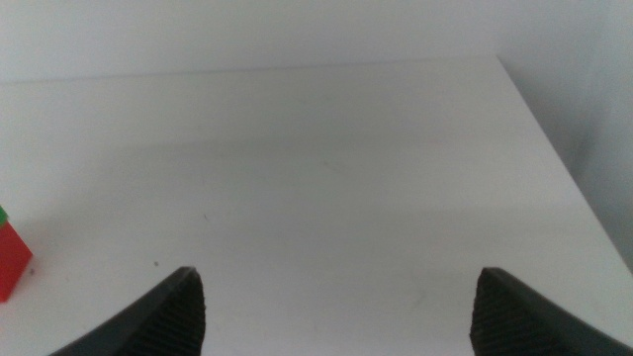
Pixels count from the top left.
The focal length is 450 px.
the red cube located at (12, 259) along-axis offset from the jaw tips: 21.8 centimetres
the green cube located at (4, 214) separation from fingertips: 33.9 centimetres
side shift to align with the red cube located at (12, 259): Left by 25.5 centimetres
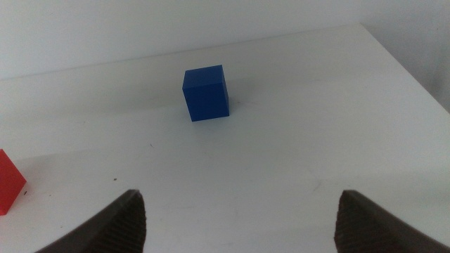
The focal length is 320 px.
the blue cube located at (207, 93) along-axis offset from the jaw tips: 28.8 centimetres
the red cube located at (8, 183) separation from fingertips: 33.7 centimetres
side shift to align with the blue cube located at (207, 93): Left by 3.0 centimetres
